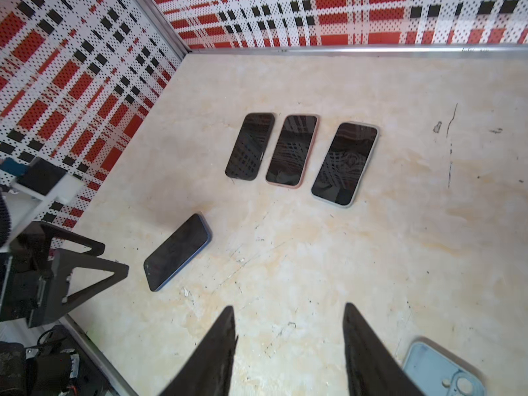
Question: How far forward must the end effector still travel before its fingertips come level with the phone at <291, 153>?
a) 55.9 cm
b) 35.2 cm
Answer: b)

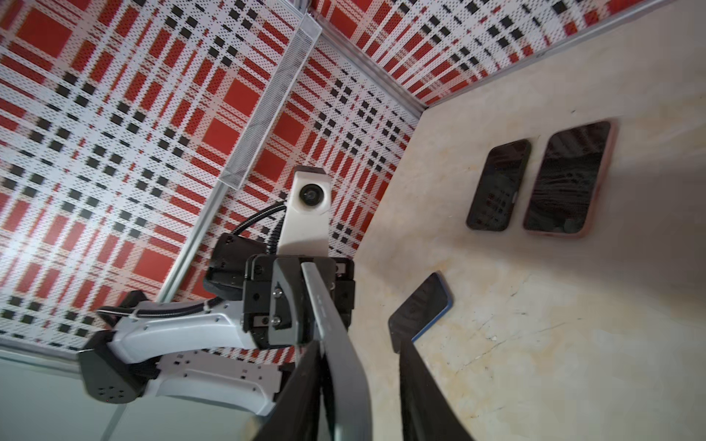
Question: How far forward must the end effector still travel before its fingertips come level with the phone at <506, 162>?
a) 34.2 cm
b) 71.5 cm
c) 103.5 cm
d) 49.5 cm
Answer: a)

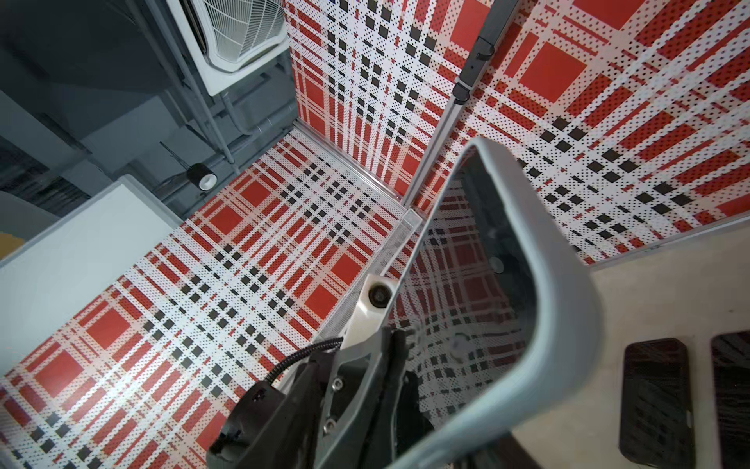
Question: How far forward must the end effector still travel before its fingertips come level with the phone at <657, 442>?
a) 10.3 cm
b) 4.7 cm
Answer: a)

